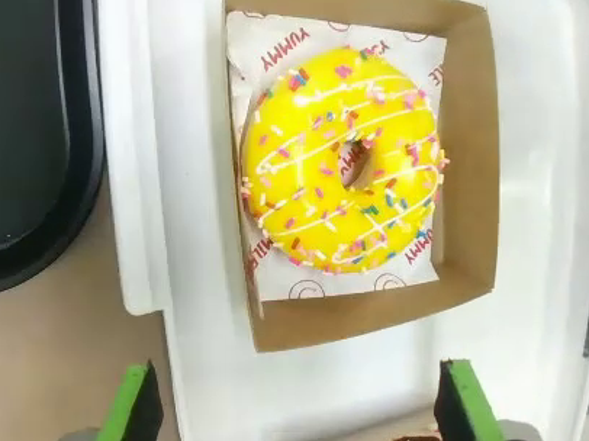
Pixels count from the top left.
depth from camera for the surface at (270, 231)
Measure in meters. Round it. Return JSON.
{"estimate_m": 0.20}

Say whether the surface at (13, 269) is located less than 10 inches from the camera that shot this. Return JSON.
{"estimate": true}

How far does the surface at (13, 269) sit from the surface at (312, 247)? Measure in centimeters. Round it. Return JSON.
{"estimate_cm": 12}

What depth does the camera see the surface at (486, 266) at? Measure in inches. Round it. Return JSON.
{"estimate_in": 10}

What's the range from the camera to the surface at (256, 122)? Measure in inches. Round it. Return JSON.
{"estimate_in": 8}

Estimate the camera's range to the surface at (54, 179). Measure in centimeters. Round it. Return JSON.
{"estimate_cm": 20}

